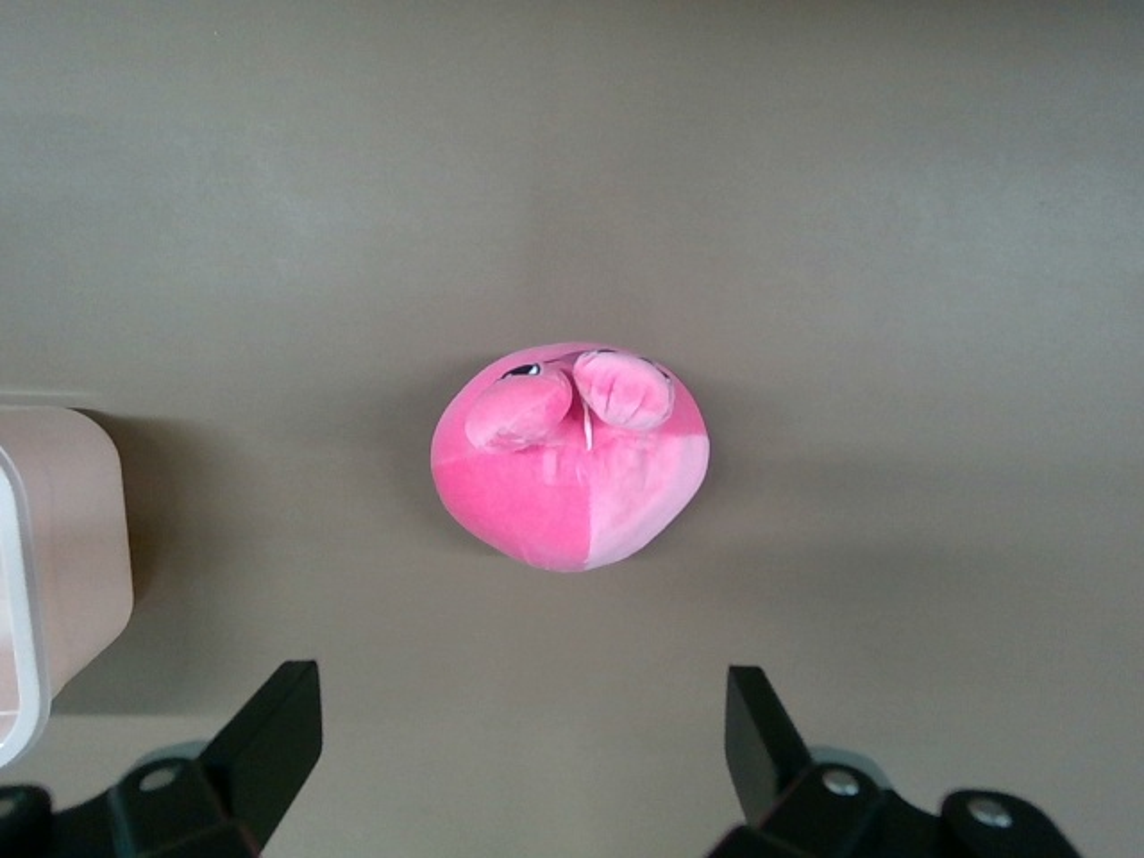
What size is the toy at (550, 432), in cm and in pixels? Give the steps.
True span ≈ 15.6 cm
Endpoints: (486, 368), (655, 537)
Span in the image = √((655 - 486)² + (537 - 368)²) = 239 px
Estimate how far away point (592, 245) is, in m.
0.510
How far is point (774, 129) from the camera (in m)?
0.497
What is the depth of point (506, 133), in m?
0.496
